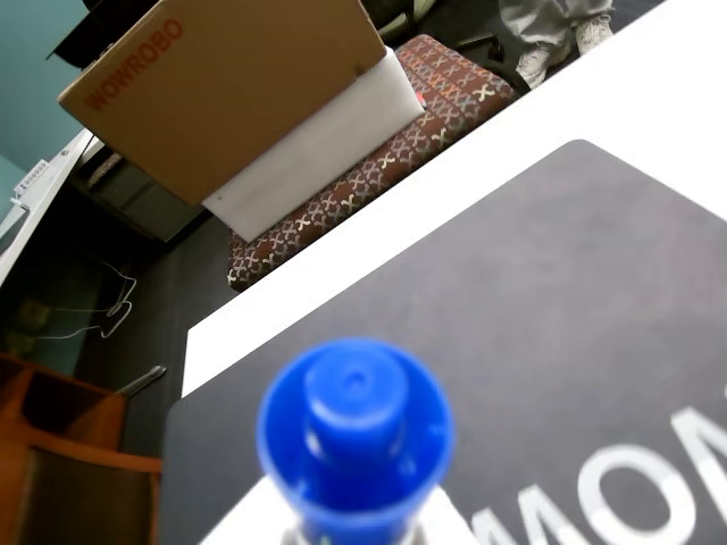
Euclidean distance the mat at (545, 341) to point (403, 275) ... 110 mm
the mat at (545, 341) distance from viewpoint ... 207 mm
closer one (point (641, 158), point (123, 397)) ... point (641, 158)
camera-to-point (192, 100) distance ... 562 mm
